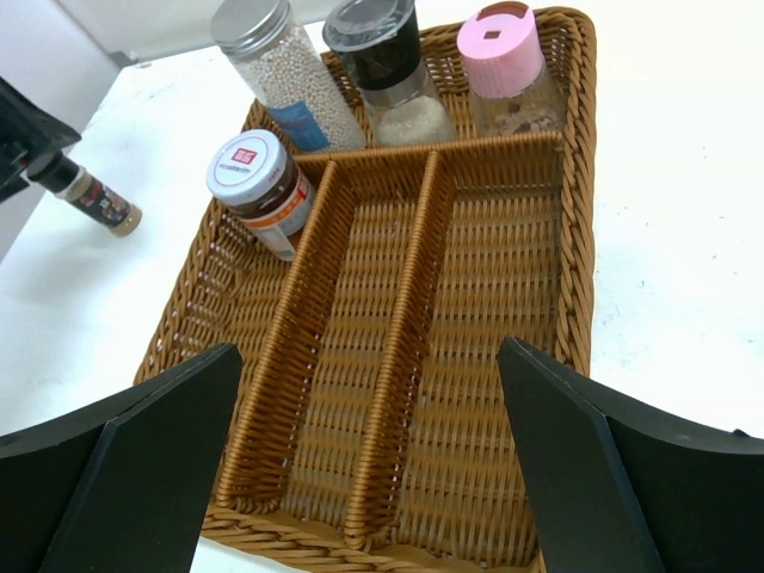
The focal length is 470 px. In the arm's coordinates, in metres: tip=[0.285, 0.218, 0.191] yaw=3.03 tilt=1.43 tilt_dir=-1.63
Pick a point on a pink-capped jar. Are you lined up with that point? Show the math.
Pink-capped jar: at (516, 94)
Going straight down, the gripper lands at: (477, 454)
Error right in the picture ≈ 0.066 m
Error up in the picture ≈ 0.195 m
Picture right, in the arm's axes = (cos(yaw), sin(yaw)) = (cos(3.03), sin(3.03)) = (-0.994, 0.111)
Picture up, in the arm's axes = (-sin(yaw), cos(yaw)) = (-0.111, -0.994)
Move = error right × picture right + error up × picture up = 0.066 × (-0.994, 0.111) + 0.195 × (-0.111, -0.994) = (-0.087, -0.187) m
New position = tip + move = (0.285, 0.218) + (-0.087, -0.187) = (0.198, 0.031) m
Distance to move = √((-0.087)² + (-0.187)²) = 0.206 m
Lined up (within 0.02 m)? 0.206 ≥ 0.02, so no
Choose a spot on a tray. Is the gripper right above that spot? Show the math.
Tray: at (370, 460)
Going straight down, the gripper lands at: (477, 454)
Error right in the picture ≈ -0.046 m
Error up in the picture ≈ -0.009 m
Picture right, in the arm's axes = (cos(yaw), sin(yaw)) = (cos(3.03), sin(3.03)) = (-0.994, 0.111)
Picture up, in the arm's axes = (-sin(yaw), cos(yaw)) = (-0.111, -0.994)
Move = error right × picture right + error up × picture up = -0.046 × (-0.994, 0.111) + (-0.009) × (-0.111, -0.994) = (0.047, 0.004) m
New position = tip + move = (0.285, 0.218) + (0.047, 0.004) = (0.332, 0.222) m
Distance to move = √(0.047² + 0.004²) = 0.047 m
Lined up (within 0.02 m)? 0.047 ≥ 0.02, so no
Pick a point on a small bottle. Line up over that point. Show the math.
Small bottle: at (65, 178)
Going straight down, the gripper lands at: (477, 454)
Error right in the picture ≈ -0.353 m
Error up in the picture ≈ 0.272 m
Picture right, in the arm's axes = (cos(yaw), sin(yaw)) = (cos(3.03), sin(3.03)) = (-0.994, 0.111)
Picture up, in the arm's axes = (-sin(yaw), cos(yaw)) = (-0.111, -0.994)
Move = error right × picture right + error up × picture up = -0.353 × (-0.994, 0.111) + 0.272 × (-0.111, -0.994) = (0.321, -0.310) m
New position = tip + move = (0.285, 0.218) + (0.321, -0.310) = (0.606, -0.092) m
Distance to move = √(0.321² + (-0.310)²) = 0.446 m
Lined up before moving (within 0.02 m)? 0.446 ≥ 0.02, so no
